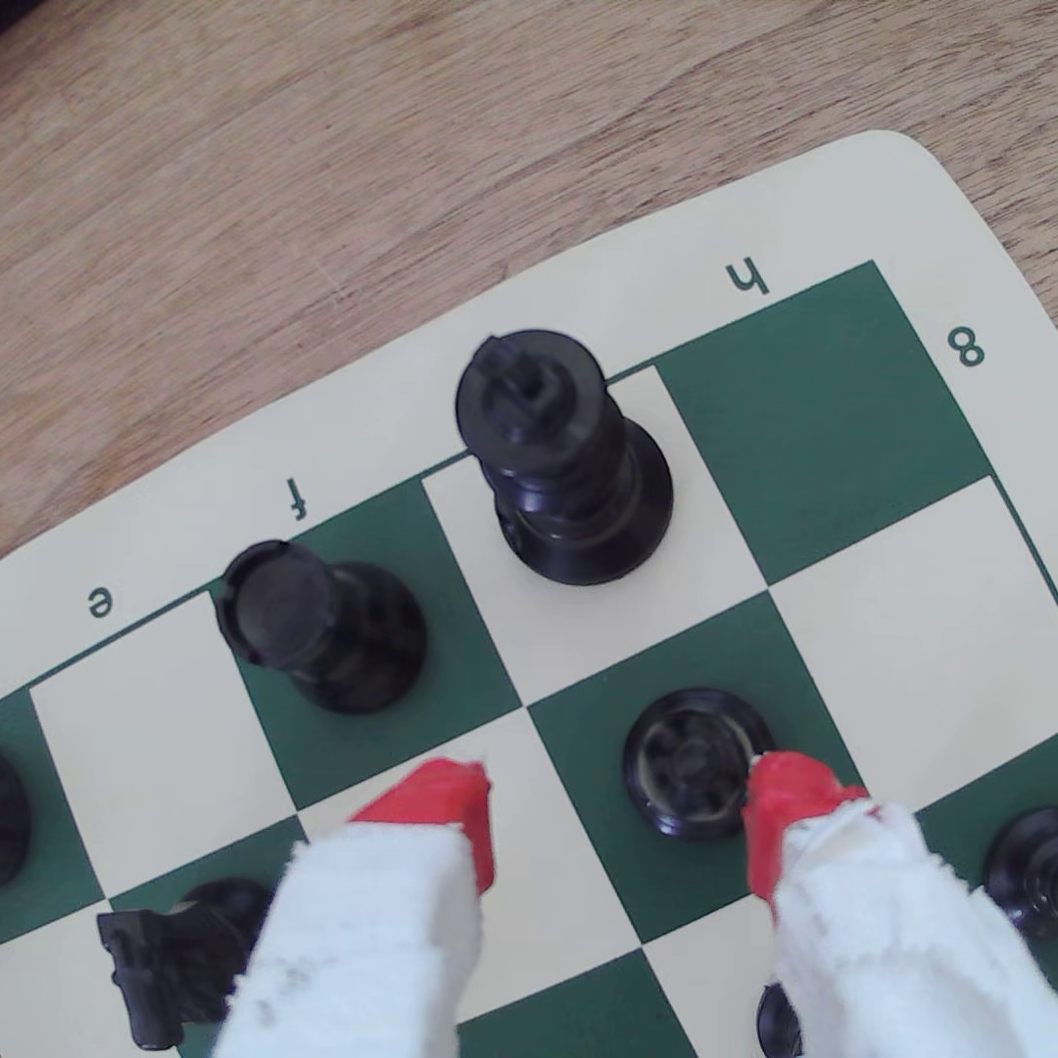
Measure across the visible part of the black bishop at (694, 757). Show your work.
Actual size: about 2.1 cm
Edge pixels: (662, 833), (723, 689)
Size in the image = sqrt((723 - 662)^2 + (833 - 689)^2) = 156 px
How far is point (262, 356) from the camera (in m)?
0.180
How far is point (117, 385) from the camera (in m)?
0.182
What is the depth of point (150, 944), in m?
0.129
